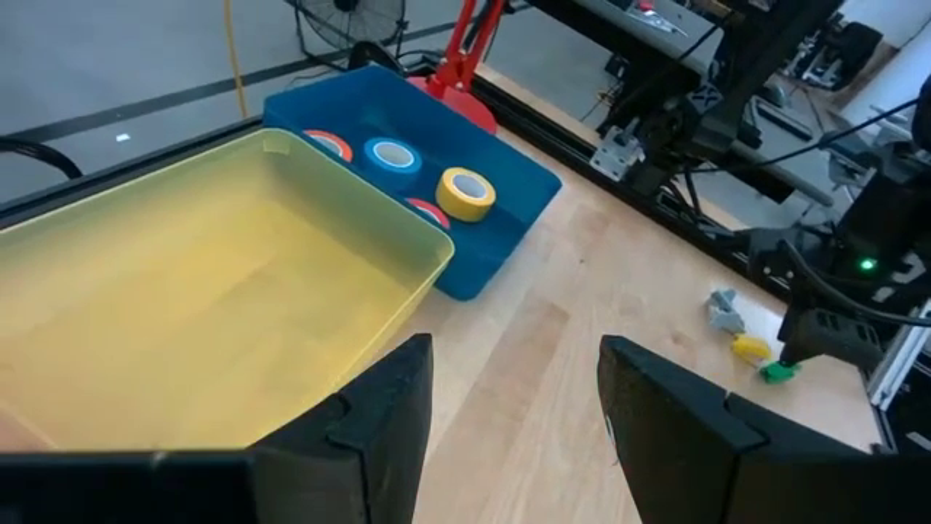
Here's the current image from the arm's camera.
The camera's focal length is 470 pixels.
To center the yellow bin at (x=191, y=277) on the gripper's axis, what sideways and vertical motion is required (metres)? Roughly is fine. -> The gripper should go 0.21 metres left and 0.07 metres down.
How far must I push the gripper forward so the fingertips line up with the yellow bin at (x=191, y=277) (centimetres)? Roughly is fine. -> The yellow bin at (x=191, y=277): 22 centimetres.
